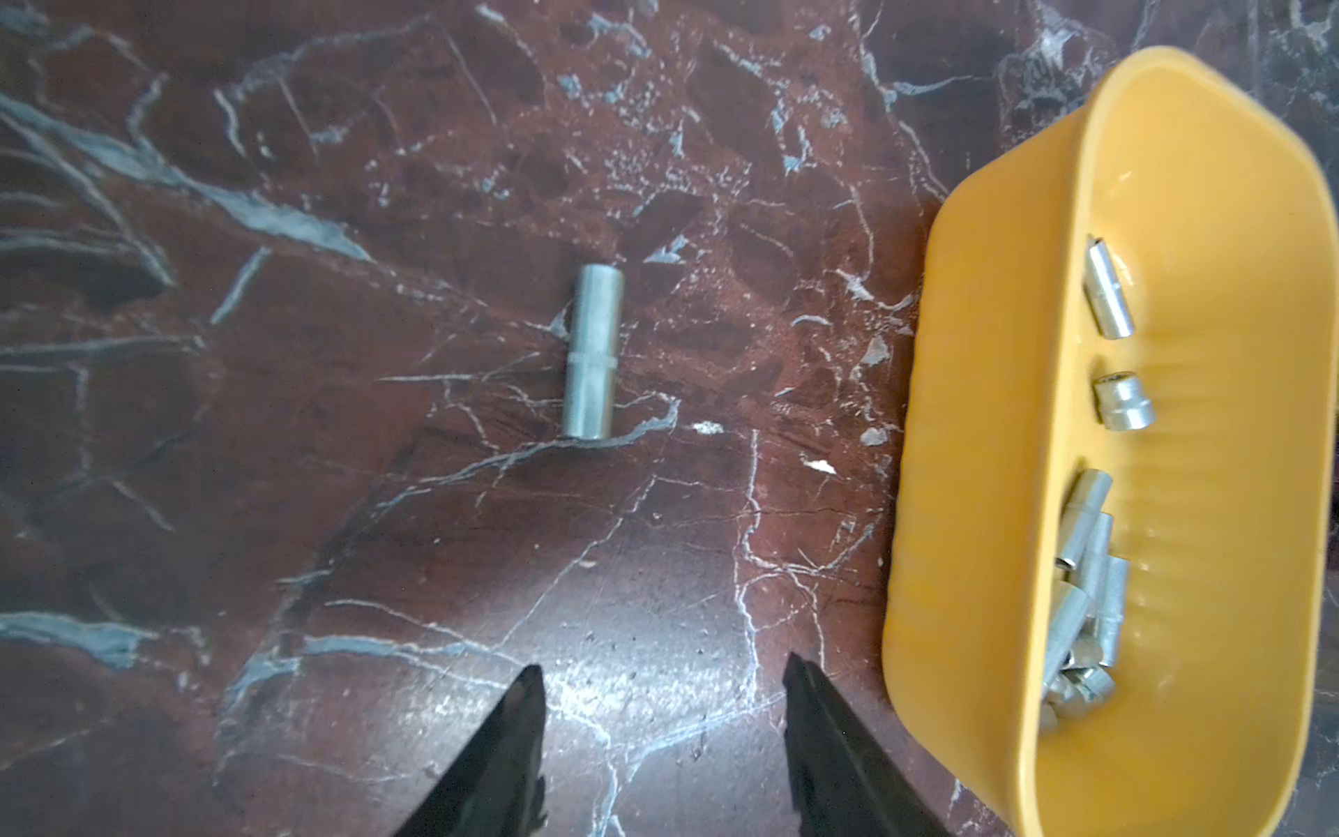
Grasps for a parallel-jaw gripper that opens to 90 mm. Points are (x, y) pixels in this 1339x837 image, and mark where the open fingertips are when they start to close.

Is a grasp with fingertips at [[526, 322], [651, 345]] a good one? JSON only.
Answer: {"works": true}

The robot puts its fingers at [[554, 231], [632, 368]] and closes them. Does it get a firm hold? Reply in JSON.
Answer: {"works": false, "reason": "slips"}

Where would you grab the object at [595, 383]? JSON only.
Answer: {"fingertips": [[527, 349], [644, 363]]}

